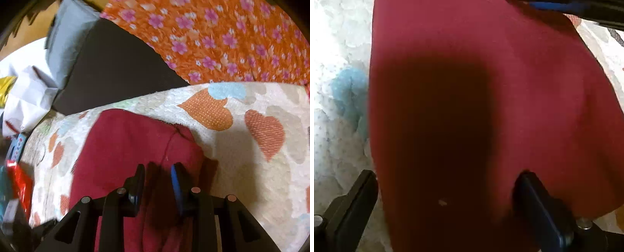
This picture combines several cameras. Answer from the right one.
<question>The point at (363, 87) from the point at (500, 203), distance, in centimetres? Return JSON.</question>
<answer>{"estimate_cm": 12.0}</answer>
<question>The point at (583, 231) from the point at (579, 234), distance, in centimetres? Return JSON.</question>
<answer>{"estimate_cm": 0.2}</answer>
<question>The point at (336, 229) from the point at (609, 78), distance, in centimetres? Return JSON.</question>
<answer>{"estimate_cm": 36.4}</answer>
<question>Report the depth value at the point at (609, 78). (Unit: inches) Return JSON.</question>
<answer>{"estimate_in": 11.9}</answer>
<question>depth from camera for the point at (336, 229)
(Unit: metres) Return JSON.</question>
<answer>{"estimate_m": 0.065}</answer>
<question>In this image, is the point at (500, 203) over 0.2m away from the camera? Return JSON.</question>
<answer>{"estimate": false}</answer>
